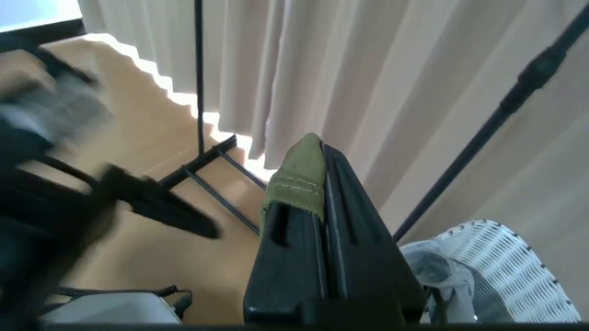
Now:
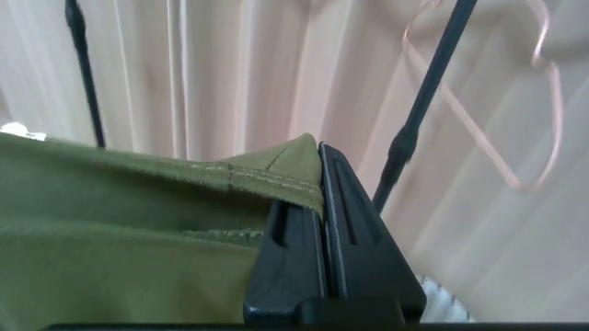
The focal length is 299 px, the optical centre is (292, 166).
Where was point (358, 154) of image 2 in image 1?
[461, 84]
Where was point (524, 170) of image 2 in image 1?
out of view
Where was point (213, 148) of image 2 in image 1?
[306, 66]
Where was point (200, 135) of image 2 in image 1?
[296, 51]
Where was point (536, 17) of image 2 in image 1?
out of view
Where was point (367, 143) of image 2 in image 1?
[477, 75]
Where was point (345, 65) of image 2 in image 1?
out of view
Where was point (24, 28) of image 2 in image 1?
out of view
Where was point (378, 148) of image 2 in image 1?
[488, 82]
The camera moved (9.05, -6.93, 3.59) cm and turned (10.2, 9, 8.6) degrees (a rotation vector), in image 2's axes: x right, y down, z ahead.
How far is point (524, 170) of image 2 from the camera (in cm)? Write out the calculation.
Same point in image 1: out of view, so can't triangulate
Estimated depth ≈ 56.2 cm
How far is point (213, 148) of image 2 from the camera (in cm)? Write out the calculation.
Same point in image 1: (306, 66)
Lens distortion: small
Without the rotation = (306, 66) rotated by (-10.2, -9, -8.6) degrees = (249, 124)
Parallax in x = 249 − 213 = 36 px
Pixels from centre = 249 − 292 = -43 px
Depth = (focal length × move right − pixels from centre × move ahead) ÷ parallax = (299 × 9.05 − (-43) × 3.59) ÷ 36 = (2705.95 − (-154.37)) ÷ 36 = 2860.32 ÷ 36 = 79.5 cm
